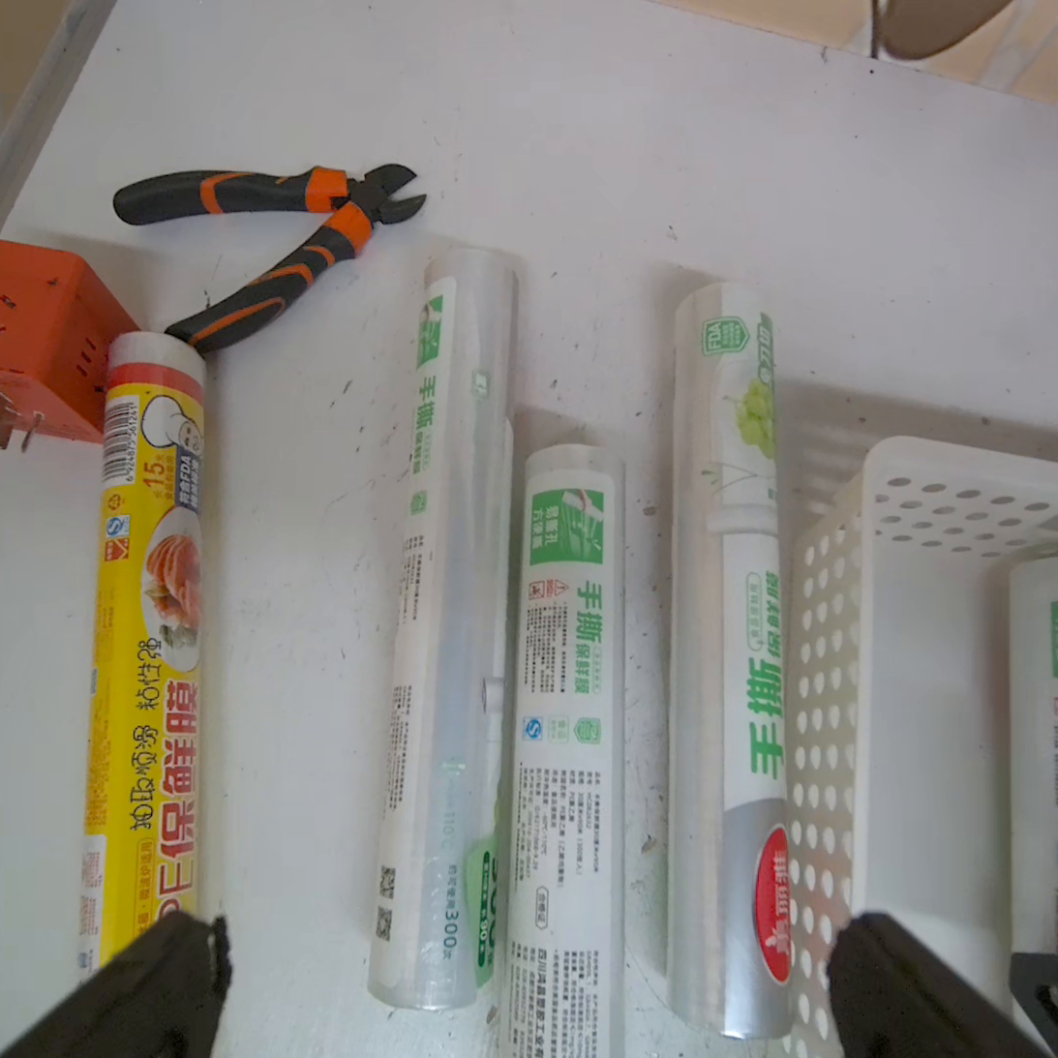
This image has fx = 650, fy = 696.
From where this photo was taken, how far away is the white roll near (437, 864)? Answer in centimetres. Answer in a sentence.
Seen from the camera, the white roll near (437, 864) lies at a depth of 24.1 cm.

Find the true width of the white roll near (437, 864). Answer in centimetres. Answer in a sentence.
The estimated width of the white roll near (437, 864) is 4.4 cm.

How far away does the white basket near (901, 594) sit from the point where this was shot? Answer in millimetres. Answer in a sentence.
The estimated depth of the white basket near (901, 594) from the camera is 328 mm.

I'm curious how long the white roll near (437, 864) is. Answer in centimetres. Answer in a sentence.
The maximum extent of the white roll near (437, 864) is roughly 29.6 cm.

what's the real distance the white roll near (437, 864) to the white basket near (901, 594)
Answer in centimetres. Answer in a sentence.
A string stretched from the white roll near (437, 864) to the white basket near (901, 594) would measure 25.6 cm.

